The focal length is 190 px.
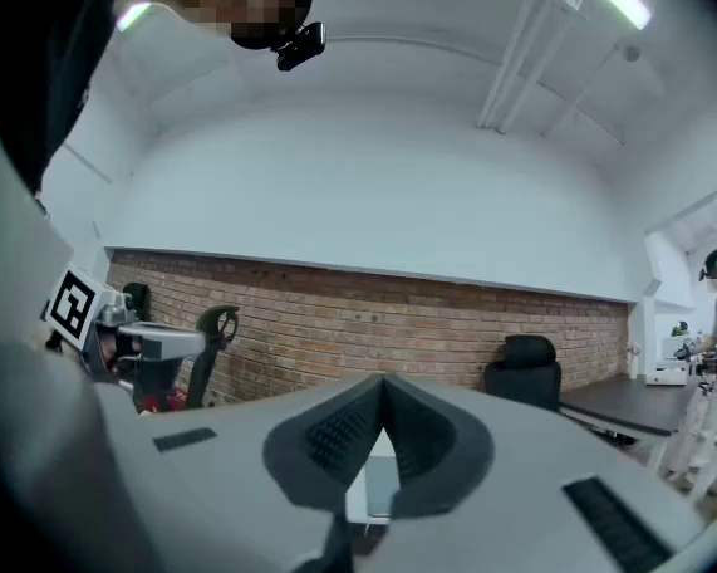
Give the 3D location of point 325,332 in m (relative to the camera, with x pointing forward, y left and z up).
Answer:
(0.984, 0.173, -0.240)

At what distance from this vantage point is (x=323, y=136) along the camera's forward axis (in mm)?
1110

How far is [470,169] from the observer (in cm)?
99.4

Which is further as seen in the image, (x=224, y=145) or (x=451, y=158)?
(x=224, y=145)

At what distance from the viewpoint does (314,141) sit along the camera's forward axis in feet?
3.61

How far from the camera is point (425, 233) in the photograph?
0.91 m

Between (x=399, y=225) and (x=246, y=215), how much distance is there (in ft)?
2.89

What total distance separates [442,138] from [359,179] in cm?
74.4

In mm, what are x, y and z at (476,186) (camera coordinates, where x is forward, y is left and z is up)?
(962, -731, 632)

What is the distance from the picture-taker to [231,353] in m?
0.99

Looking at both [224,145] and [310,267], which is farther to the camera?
[224,145]

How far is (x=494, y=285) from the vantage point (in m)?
0.88

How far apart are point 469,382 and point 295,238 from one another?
3.953ft

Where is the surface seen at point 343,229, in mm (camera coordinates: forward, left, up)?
(943, 80, 291)

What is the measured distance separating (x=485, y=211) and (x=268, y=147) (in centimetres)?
151.9

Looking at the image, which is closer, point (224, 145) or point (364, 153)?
point (364, 153)

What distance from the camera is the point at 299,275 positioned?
1.06 m

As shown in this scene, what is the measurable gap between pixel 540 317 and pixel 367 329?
1.12m

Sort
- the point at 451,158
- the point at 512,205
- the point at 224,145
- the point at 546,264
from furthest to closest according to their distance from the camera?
the point at 224,145, the point at 451,158, the point at 512,205, the point at 546,264

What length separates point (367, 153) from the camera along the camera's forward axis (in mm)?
1052

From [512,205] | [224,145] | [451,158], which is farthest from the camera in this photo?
[224,145]

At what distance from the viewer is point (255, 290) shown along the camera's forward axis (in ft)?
3.49

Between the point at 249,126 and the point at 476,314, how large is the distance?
2.21 metres
